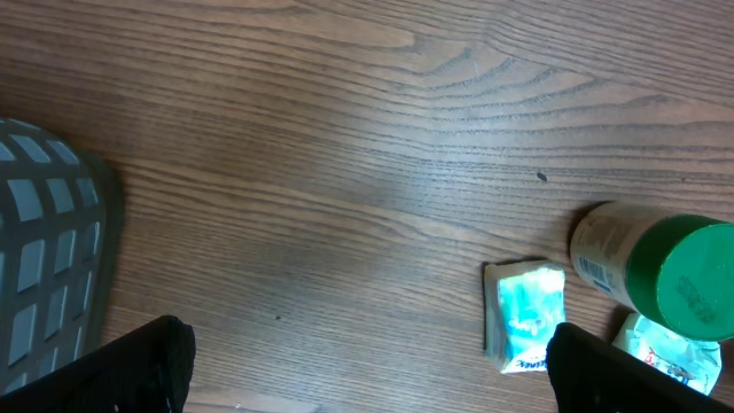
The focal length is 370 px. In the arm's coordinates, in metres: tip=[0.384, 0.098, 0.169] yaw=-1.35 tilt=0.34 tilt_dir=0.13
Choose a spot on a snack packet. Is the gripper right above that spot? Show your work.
Snack packet: pixel (523, 285)
Going straight down, the gripper lands at: (358, 225)
Gap right in the image ≈ 0.111 m
Gap up in the image ≈ -0.035 m
Image right, in the arm's axes = (cos(yaw), sin(yaw)) = (cos(-1.35), sin(-1.35)) = (0.219, -0.976)
Image up, in the arm's axes = (-sin(yaw), cos(yaw)) = (0.976, 0.219)
Move = gap right × image right + gap up × image up = 0.111 × (0.219, -0.976) + (-0.035) × (0.976, 0.219) = (-0.010, -0.116) m
Target = tip + move = (0.384, 0.098) + (-0.010, -0.116) = (0.374, -0.018) m
Length of the move = √((-0.010)² + (-0.116)²) = 0.116 m
Lined up (within 0.02 m)? 0.116 ≥ 0.02, so no
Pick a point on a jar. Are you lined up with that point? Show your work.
Jar: pixel (650, 251)
Going straight down, the gripper lands at: (358, 225)
Gap right in the image ≈ 0.159 m
Gap up in the image ≈ -0.001 m
Image right, in the arm's axes = (cos(yaw), sin(yaw)) = (cos(-1.35), sin(-1.35)) = (0.219, -0.976)
Image up, in the arm's axes = (-sin(yaw), cos(yaw)) = (0.976, 0.219)
Move = gap right × image right + gap up × image up = 0.159 × (0.219, -0.976) + (-0.001) × (0.976, 0.219) = (0.034, -0.155) m
Target = tip + move = (0.384, 0.098) + (0.034, -0.155) = (0.418, -0.057) m
Length of the move = √(0.034² + (-0.155)²) = 0.159 m
Lined up (within 0.02 m)? 0.159 ≥ 0.02, so no
